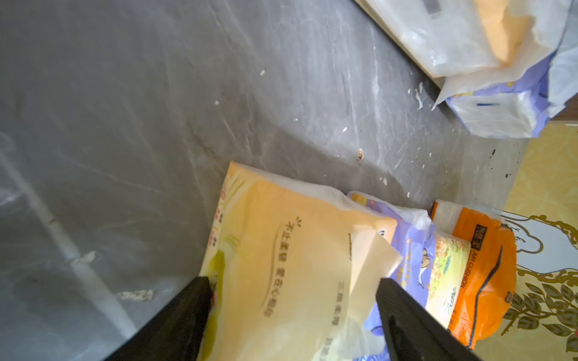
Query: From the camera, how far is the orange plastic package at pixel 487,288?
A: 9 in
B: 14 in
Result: A
